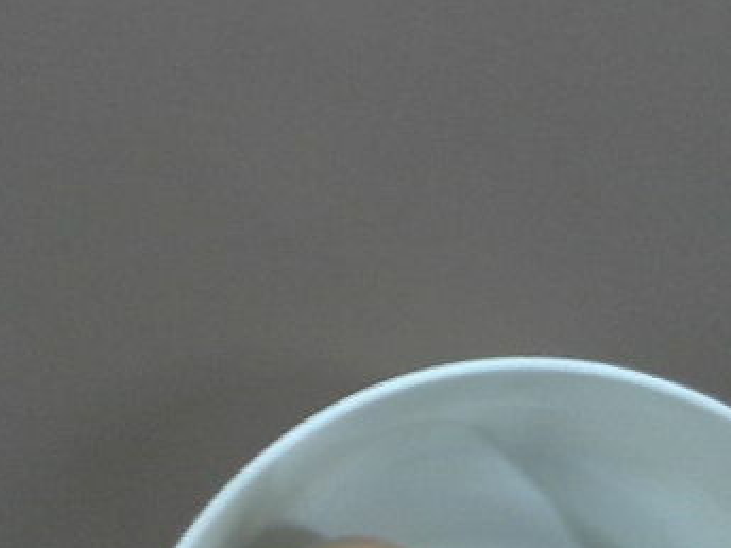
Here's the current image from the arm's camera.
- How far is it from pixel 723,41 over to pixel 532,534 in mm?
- That's roughly 102mm.
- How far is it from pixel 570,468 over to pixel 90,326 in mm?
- That's roughly 91mm.
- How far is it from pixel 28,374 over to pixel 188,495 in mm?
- That's roughly 38mm.
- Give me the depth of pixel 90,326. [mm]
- Estimated at 187mm.
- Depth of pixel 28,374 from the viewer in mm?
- About 186mm from the camera.
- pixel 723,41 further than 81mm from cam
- yes
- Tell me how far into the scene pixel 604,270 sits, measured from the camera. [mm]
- The camera is 193mm from pixel 604,270.
